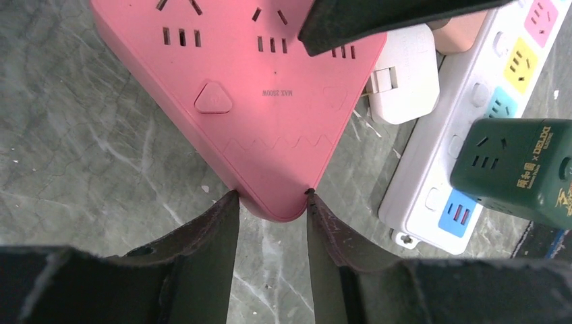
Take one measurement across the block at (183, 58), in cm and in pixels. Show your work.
Real size ≈ 12.2 cm
Edge pixels: (94, 15), (341, 134)
Apparent size = √((341 − 94)² + (134 − 15)²) = 274 px
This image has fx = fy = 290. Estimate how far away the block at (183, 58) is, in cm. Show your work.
Depth = focal length × real size ÷ apparent size = 290 × 12.2 ÷ 274 = 12.9 cm
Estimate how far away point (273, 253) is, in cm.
19.9
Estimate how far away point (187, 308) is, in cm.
6.7
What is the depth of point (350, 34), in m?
0.12
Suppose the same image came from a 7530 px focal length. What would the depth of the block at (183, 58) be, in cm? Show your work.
Depth = focal length × real size ÷ apparent size = 7530 × 12.2 ÷ 274 = 335.3 cm
